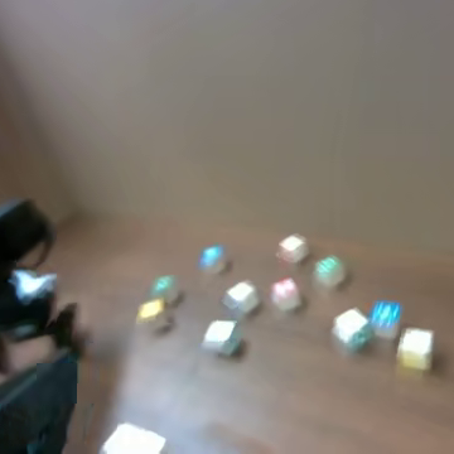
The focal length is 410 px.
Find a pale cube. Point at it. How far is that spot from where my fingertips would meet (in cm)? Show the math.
Where the fingertips would meet: at (274, 376), depth ≈ 9.5 cm
Pale cube: at (414, 352), depth ≈ 44.5 cm
Forward = object depth − fingertip depth = 44.5 − 9.5 = 35.0 cm
Right of the fingertips ≈ 15.2 cm
Down from the fingertips ≈ 10.3 cm
Straight-line distance = √(forward² + right² + down²) = √(35.0² + 15.2² + 10.3²) = 39.5 cm
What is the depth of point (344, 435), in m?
0.406
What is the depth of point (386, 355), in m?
0.482
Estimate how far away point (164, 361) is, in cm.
54.4
